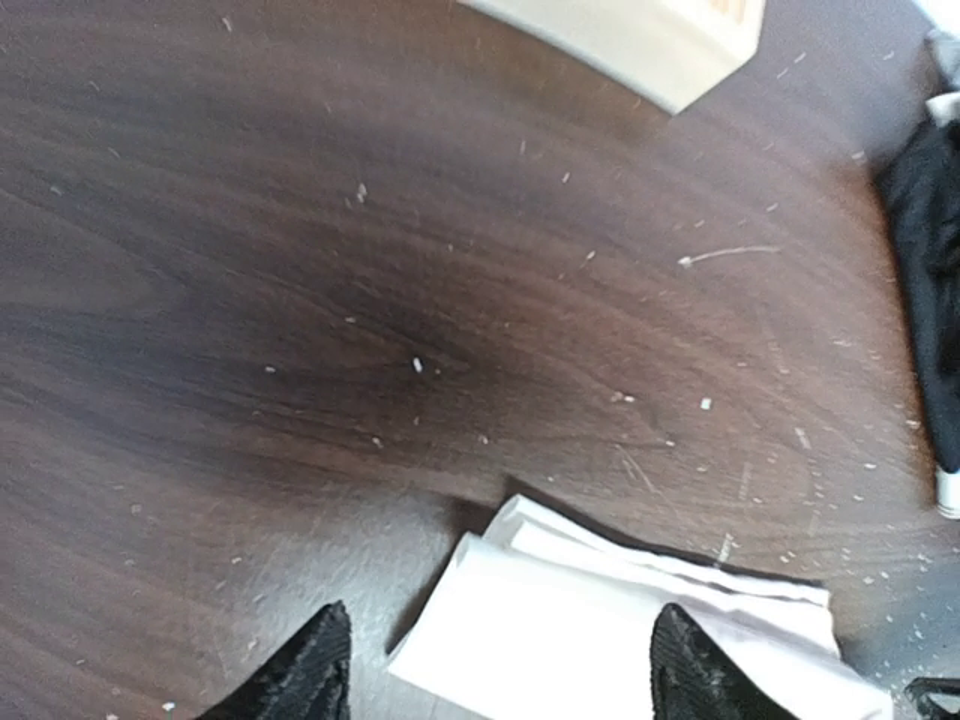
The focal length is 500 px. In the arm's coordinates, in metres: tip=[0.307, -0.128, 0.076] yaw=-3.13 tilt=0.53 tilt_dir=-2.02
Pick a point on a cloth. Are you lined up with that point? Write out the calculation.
Cloth: pixel (534, 626)
Where the gripper would land: (449, 543)
Offset right in the picture ≈ 0.027 m
Offset up in the picture ≈ -0.029 m
Picture right, in the arm's axes = (cos(yaw), sin(yaw)) = (cos(-3.13), sin(-3.13)) = (-1.000, -0.012)
Picture up, in the arm's axes = (-sin(yaw), cos(yaw)) = (0.012, -1.000)
Move = offset right * picture right + offset up * picture up = 0.027 * (-1.000, -0.012) + (-0.029) * (0.012, -1.000) = (-0.027, 0.029) m
Target = tip + move = (0.307, -0.128) + (-0.027, 0.029) = (0.280, -0.099) m
Distance to move = sqrt((-0.027)^2 + 0.029^2) = 0.040 m
Lined up (within 0.02 m)? 0.040 >= 0.02, so no
